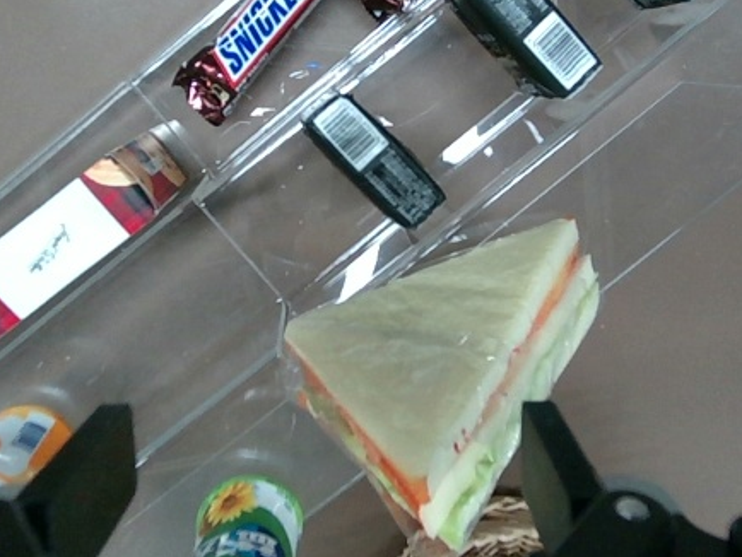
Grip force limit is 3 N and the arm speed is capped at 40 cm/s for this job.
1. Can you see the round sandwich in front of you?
There is a sandwich, but it is cut in a triangle rather than round.
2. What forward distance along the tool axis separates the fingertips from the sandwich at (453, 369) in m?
Roughly 0.079m.
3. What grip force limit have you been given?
3 N
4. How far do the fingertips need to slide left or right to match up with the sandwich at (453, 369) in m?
Something like 0.038m to the right.
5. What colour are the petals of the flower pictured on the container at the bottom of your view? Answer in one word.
Yellow
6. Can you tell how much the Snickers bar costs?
No, I can't tell its price from this photo.
